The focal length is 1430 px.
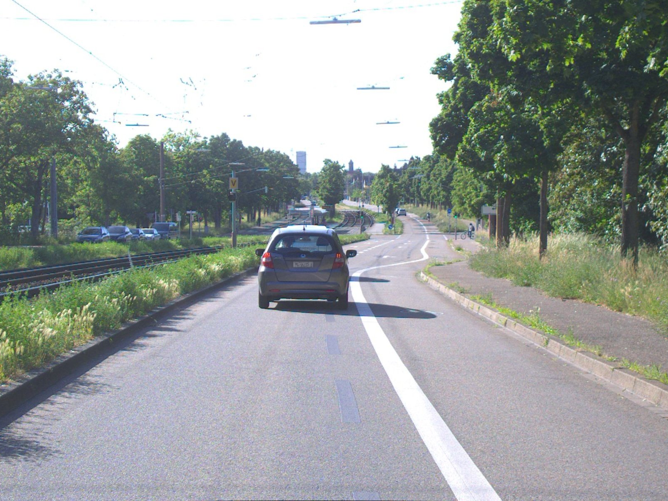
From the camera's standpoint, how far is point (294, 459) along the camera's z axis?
30.6 ft

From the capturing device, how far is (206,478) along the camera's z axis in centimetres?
869

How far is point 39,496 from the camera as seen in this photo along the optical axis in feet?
26.2

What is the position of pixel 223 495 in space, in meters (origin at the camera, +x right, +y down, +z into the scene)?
(-0.63, 1.38, 8.07)

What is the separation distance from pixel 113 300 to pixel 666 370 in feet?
26.3

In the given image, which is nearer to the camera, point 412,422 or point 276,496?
point 276,496

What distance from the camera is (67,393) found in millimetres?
12907

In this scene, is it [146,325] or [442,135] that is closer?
[146,325]

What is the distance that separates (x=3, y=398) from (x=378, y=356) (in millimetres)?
6508

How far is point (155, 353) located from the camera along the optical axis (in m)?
16.8

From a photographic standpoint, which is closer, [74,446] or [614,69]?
[74,446]

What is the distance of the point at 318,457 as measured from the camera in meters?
9.50

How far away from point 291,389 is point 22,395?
2.75 metres

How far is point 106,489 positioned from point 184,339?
35.1 feet

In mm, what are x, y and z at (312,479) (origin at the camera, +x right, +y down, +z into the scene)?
(-134, 1390, 8735)

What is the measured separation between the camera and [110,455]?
31.1 feet

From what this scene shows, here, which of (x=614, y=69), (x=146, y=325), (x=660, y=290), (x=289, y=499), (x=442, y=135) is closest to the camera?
(x=289, y=499)

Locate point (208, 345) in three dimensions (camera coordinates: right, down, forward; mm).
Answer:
(-1593, 1188, 18057)

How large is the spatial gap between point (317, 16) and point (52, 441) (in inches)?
1406

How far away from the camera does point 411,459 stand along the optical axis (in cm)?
942

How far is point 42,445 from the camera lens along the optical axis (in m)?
9.85

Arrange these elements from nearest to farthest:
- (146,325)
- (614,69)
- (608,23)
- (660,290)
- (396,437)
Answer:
(396,437) < (608,23) < (146,325) < (660,290) < (614,69)

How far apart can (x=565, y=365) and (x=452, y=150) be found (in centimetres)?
3598
